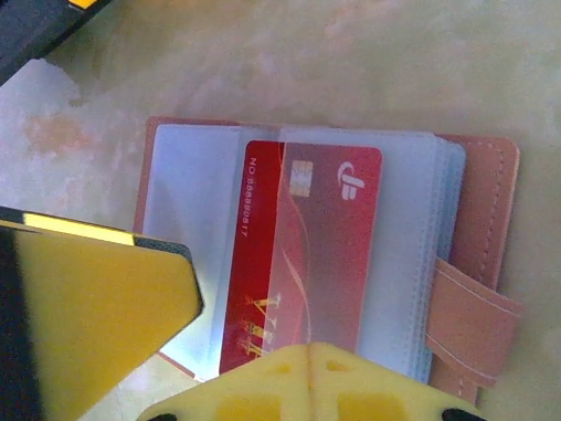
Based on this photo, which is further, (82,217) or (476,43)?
(82,217)

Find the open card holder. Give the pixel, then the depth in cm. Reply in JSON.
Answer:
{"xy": [486, 186], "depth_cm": 11.0}

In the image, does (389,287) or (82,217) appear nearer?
(389,287)

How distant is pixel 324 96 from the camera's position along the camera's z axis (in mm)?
148

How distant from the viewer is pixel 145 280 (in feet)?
0.295

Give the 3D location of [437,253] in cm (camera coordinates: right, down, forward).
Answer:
(4.0, 1.1, 10.7)

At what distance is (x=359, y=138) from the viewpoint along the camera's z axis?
12.1cm

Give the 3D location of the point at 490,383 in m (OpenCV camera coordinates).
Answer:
(0.050, 0.041, 0.101)

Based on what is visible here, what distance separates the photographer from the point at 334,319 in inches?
4.86

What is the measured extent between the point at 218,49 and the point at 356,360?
149mm

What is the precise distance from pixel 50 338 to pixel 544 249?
0.356 feet

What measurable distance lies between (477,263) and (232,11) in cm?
14.1

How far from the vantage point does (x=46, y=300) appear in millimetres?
74

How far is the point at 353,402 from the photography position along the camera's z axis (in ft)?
0.236

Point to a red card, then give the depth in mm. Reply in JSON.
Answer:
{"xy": [298, 252], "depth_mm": 133}

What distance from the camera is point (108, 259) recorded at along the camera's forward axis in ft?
0.273

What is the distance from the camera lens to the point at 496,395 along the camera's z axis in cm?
10.8

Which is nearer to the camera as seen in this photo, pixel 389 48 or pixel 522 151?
pixel 522 151

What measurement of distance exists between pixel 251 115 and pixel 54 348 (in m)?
0.117
